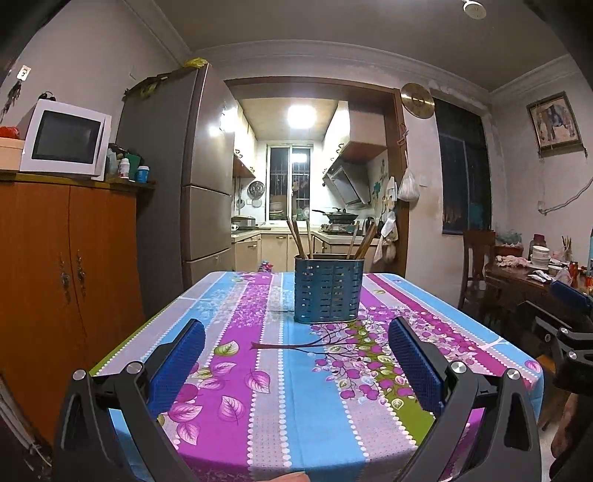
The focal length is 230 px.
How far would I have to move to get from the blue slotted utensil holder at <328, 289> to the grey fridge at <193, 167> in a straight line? 85.1 cm.
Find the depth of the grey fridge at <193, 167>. 92.5 cm.
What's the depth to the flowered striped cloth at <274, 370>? 31.0 cm.
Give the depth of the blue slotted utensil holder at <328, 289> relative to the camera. 46.4 cm.
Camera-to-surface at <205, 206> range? 109.7 cm.
